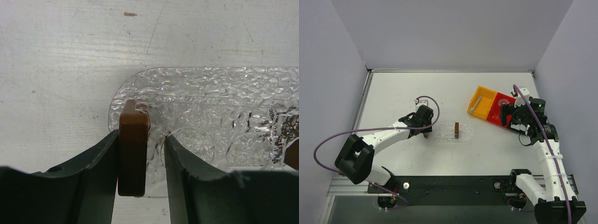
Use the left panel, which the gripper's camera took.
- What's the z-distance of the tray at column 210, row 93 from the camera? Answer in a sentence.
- The estimated depth of the tray at column 210, row 93 from the camera is 20.3 centimeters.
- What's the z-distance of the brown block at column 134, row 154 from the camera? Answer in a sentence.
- The estimated depth of the brown block at column 134, row 154 from the camera is 11.7 centimeters.
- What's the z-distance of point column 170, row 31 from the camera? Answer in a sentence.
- The estimated depth of point column 170, row 31 from the camera is 18.5 centimeters.
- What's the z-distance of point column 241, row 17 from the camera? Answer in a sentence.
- The estimated depth of point column 241, row 17 from the camera is 18.9 centimeters.
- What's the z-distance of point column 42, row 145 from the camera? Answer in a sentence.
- The estimated depth of point column 42, row 145 from the camera is 19.8 centimeters.
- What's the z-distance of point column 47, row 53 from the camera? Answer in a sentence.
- The estimated depth of point column 47, row 53 from the camera is 17.8 centimeters.
